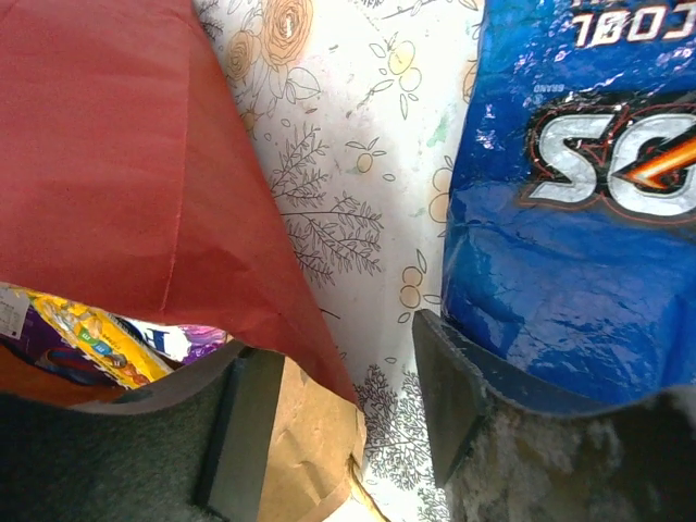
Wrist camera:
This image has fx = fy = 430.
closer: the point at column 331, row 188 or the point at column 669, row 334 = point at column 669, row 334
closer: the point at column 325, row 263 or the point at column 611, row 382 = point at column 611, row 382
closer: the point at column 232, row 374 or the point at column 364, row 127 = point at column 232, row 374
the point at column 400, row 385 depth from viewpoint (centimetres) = 17.2
